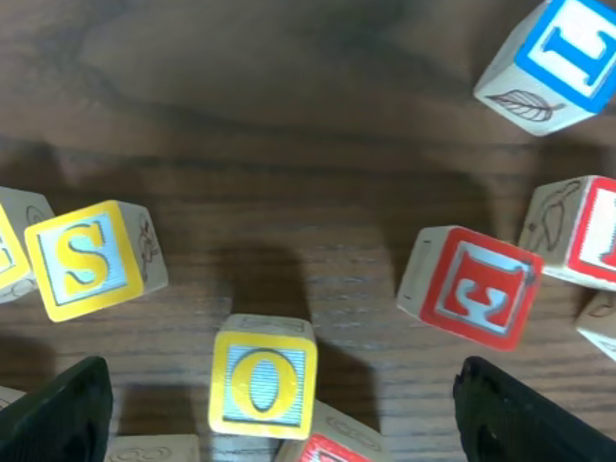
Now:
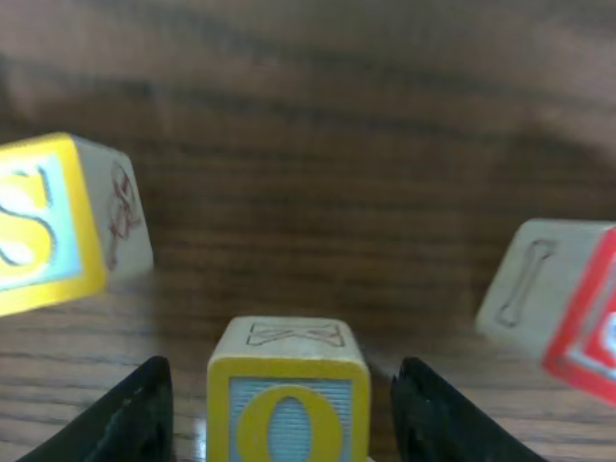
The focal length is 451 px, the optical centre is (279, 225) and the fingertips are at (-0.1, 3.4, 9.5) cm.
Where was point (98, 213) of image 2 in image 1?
[134, 246]
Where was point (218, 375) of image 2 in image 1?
[222, 343]
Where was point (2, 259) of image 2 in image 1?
[75, 280]
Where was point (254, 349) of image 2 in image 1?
[244, 330]
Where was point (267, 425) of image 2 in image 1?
[250, 376]
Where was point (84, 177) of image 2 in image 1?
[125, 224]
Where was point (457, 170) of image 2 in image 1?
[374, 198]
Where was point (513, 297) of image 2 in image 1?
[411, 280]
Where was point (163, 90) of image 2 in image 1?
[167, 161]
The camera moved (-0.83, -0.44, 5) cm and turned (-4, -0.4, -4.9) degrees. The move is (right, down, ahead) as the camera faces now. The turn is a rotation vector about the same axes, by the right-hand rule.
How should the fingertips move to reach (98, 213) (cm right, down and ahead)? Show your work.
Match in image 1: (134, 246)
Lens distortion: small
Corrected for the turn = (134, 246) rotated by (4, 0.4, 4.9) degrees = (138, 202)
Shift in x = 138 − 98 = 40 px
Pixels from centre = 138 − 279 = -141 px
Depth = (focal length × move right − pixels from centre × move ahead) ÷ shift = (451 × (-0.83) − (-141) × 5) ÷ 40 = (-374.33 − (-705)) ÷ 40 = 330.67 ÷ 40 = 8.3 cm
Right of the camera = (x − centre x) × depth ÷ focal length = (98 − 279) × 8.3 ÷ 451 = -3.3 cm
Down from the camera = (y − centre y) × depth ÷ focal length = (213 − 225) × 8.3 ÷ 451 = -0.2 cm
From the fingertips = (right, down, depth) − fingertips = (-3.3, -0.2, 8.3) − (-0.1, 3.4, 9.5) = (-3.2, -3.6, -1.2) cm
Would the fingertips close on that exact spot? no
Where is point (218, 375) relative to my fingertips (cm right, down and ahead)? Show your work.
Match in image 1: (222, 343)
Lens distortion: small
Corrected for the turn = (222, 343) rotated by (4, 0.4, 4.9) degrees = (218, 305)
Shift in y = 305 − 375 = -70 px
Pixels from centre = 305 − 225 = 80 px
Depth = (focal length × move down − pixels from centre × move ahead) ÷ shift = (451 × (-0.44) − 80 × 5) ÷ (-70) = (-198.44 − 400) ÷ (-70) = -598.44 ÷ (-70) = 8.5 cm
Right of the camera = (x − centre x) × depth ÷ focal length = (218 − 279) × 8.5 ÷ 451 = -1.1 cm
Down from the camera = (y − centre y) × depth ÷ focal length = (375 − 225) × 8.5 ÷ 451 = 2.8 cm
From the fingertips = (right, down, depth) − fingertips = (-1.1, 2.8, 8.5) − (-0.1, 3.4, 9.5) = (-1.0, -0.6, -1.0) cm
Would the fingertips close on that exact spot? yes
